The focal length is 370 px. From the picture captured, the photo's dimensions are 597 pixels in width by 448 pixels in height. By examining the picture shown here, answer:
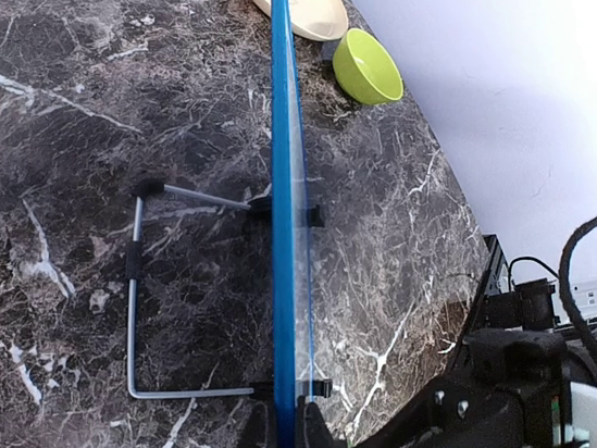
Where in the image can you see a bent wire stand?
[132, 323]

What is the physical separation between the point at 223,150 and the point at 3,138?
183 mm

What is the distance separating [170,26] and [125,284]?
0.248 m

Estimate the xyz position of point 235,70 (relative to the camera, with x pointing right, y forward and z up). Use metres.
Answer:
(-0.063, 0.353, 0.156)

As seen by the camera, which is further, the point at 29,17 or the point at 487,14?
the point at 487,14

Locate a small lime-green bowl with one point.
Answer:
(365, 65)

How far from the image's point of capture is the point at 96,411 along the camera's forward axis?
191 mm

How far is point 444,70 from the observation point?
0.643 m

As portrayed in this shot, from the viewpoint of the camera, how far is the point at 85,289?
211 mm

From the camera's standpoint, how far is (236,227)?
12.00 inches

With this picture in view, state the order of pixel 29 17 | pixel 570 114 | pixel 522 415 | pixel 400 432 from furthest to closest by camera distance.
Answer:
pixel 570 114 > pixel 29 17 > pixel 400 432 > pixel 522 415

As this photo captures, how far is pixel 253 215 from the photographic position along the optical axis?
0.320 metres

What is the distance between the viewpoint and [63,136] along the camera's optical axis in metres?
0.224

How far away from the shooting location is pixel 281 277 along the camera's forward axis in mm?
102

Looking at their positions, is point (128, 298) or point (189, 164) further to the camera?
point (189, 164)

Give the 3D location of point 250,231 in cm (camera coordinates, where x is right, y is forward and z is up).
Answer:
(-4.0, 31.4, -0.6)

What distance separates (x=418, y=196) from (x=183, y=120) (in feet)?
1.182

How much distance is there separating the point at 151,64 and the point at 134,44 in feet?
0.087

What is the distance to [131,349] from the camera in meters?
0.220
